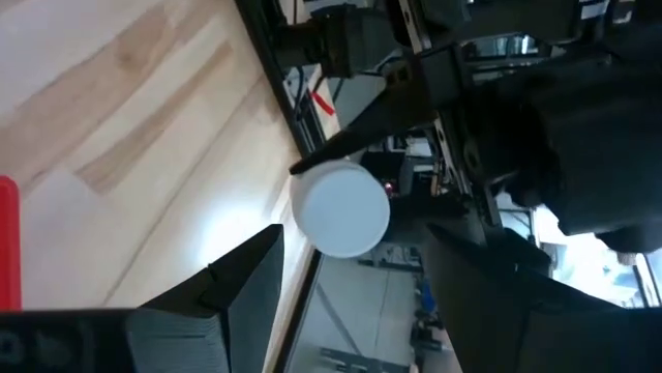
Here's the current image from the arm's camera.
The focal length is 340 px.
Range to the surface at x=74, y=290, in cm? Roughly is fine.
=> approximately 25 cm
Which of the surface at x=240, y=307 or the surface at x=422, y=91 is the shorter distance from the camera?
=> the surface at x=240, y=307
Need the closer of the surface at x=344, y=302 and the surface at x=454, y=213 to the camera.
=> the surface at x=454, y=213
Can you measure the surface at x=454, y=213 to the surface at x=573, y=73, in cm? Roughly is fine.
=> approximately 8 cm
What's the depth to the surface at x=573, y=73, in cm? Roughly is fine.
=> approximately 15 cm
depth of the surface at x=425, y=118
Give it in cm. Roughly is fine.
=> approximately 15 cm
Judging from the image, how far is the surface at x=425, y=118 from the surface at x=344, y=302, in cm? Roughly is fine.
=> approximately 360 cm
